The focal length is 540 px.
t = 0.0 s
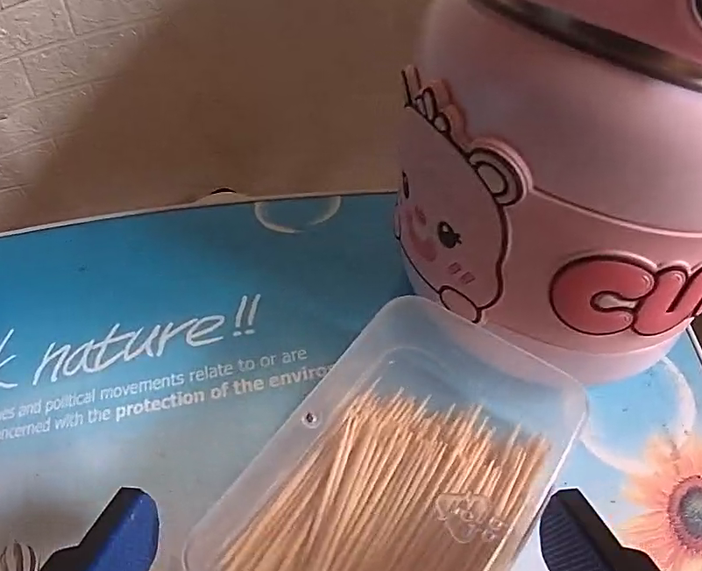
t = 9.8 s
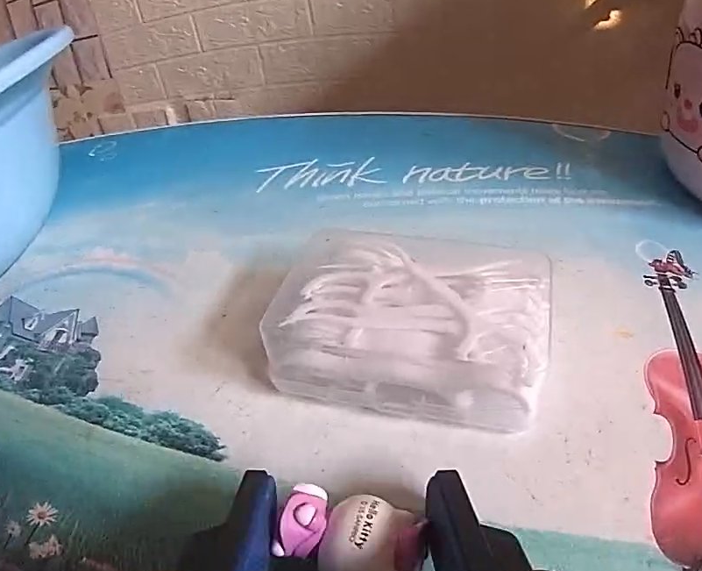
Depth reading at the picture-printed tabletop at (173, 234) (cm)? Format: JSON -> {"result_cm": 23.3}
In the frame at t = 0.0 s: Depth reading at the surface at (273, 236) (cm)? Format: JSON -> {"result_cm": 20.1}
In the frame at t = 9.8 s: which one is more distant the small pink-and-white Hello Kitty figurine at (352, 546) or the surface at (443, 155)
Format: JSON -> {"result": "surface at (443, 155)"}
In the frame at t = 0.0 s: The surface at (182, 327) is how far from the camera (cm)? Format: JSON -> {"result_cm": 17.3}
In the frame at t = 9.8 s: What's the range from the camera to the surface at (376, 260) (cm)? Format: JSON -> {"result_cm": 16.6}
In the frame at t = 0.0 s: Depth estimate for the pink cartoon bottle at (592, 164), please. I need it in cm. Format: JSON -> {"result_cm": 9.4}
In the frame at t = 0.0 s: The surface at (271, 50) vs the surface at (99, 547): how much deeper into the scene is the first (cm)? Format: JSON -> {"result_cm": 57.3}
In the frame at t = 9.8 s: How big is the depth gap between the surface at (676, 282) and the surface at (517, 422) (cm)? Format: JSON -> {"result_cm": 4.2}
